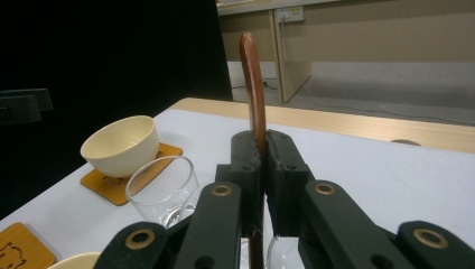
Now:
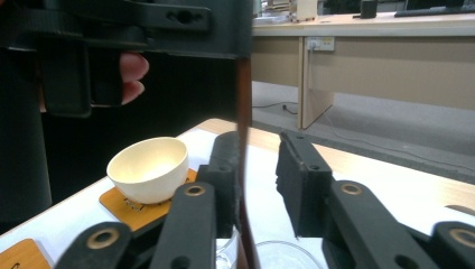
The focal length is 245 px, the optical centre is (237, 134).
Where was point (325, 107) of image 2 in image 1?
[304, 78]
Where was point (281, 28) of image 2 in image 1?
[250, 4]
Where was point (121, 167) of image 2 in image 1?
[94, 146]
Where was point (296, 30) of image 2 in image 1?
[264, 4]
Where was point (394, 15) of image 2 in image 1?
out of view
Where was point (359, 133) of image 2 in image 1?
[338, 100]
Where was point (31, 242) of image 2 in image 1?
[21, 225]
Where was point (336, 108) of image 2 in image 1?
[315, 78]
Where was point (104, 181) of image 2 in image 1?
[84, 166]
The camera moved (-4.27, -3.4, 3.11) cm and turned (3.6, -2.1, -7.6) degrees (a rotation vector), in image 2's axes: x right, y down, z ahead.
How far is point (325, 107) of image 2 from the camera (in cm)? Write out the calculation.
In image 1: (304, 78)
Lens distortion: small
Without the rotation = (304, 78) rotated by (-3.6, 2.1, 7.6) degrees = (319, 103)
Parallax in x = 319 - 325 = -6 px, too small to triangulate
Estimated depth ≈ 211.3 cm
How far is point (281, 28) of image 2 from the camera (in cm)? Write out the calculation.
In image 1: (250, 4)
Lens distortion: small
Without the rotation = (250, 4) rotated by (-3.6, 2.1, 7.6) degrees = (274, 26)
Parallax in x = 274 - 281 = -7 px, too small to triangulate
Estimated depth ≈ 162.7 cm
